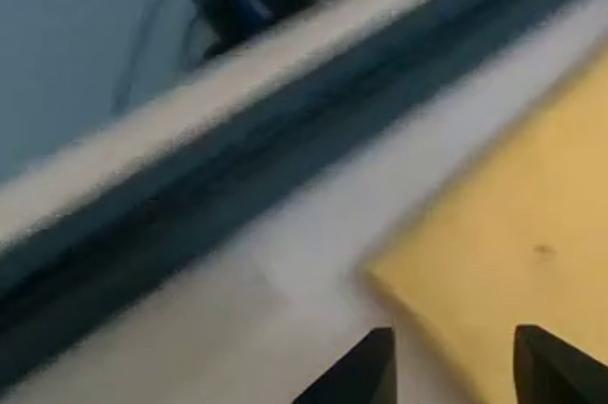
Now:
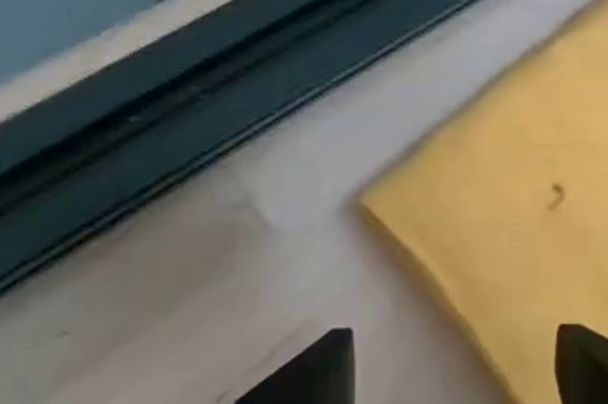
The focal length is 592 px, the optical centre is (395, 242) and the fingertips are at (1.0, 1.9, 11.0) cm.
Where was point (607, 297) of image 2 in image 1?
[594, 339]
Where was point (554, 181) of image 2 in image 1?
[538, 242]
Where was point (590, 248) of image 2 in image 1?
[575, 300]
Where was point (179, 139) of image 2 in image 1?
[193, 225]
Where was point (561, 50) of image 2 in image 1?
[541, 122]
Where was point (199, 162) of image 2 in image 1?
[213, 246]
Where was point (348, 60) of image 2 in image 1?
[346, 143]
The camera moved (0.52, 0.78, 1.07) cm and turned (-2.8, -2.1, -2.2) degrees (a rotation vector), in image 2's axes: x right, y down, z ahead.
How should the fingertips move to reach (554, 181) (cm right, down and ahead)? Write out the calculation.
In image 1: (538, 242)
Lens distortion: small
Corrected for the turn = (538, 242) rotated by (2.8, 2.1, 2.2) degrees = (562, 219)
Disparity in y = 219 - 181 = 38 px
Pixels from centre = 219 - 242 = -23 px
Depth = (focal length · move down - pixels from centre · move ahead) / disparity = (592 · 0.78 - (-23) · 1.07) / 38 = (461.76 - (-24.61)) / 38 = 486.37 / 38 = 12.8 cm
Right of the camera = (x - centre x) · depth / focal length = (554 - 395) · 12.8 / 592 = 3.4 cm
Down from the camera = (y - centre y) · depth / focal length = (181 - 242) · 12.8 / 592 = -1.3 cm
From the fingertips = (right, down, depth) - fingertips = (3.4, -1.3, 12.8) - (1.0, 1.9, 11.0) = (2.4, -3.2, 1.8) cm
Would closing now pinch that exact spot? no
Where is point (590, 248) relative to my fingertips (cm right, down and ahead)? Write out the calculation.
In image 1: (575, 300)
Lens distortion: small
Corrected for the turn = (575, 300) rotated by (2.8, 2.1, 2.2) degrees = (596, 279)
Disparity in y = 279 - 248 = 31 px
Pixels from centre = 279 - 242 = 37 px
Depth = (focal length · move down - pixels from centre · move ahead) / disparity = (592 · 0.78 - 37 · 1.07) / 31 = (461.76 - 39.59) / 31 = 422.17 / 31 = 13.6 cm
Right of the camera = (x - centre x) · depth / focal length = (590 - 395) · 13.6 / 592 = 4.5 cm
Down from the camera = (y - centre y) · depth / focal length = (248 - 242) · 13.6 / 592 = 0.1 cm
From the fingertips = (right, down, depth) - fingertips = (4.5, 0.1, 13.6) - (1.0, 1.9, 11.0) = (3.5, -1.8, 2.6) cm
Would closing now pinch that exact spot? no
